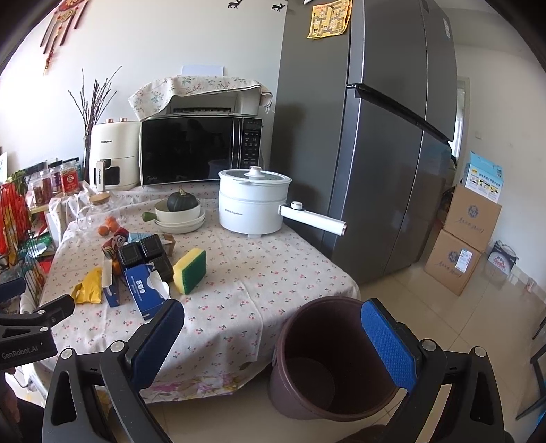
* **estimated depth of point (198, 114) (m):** 0.648
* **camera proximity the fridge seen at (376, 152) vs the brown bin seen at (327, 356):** brown bin
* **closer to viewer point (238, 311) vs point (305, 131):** point (238, 311)
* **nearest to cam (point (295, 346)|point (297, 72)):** point (295, 346)
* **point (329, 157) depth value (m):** 0.686
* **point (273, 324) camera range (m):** 0.359
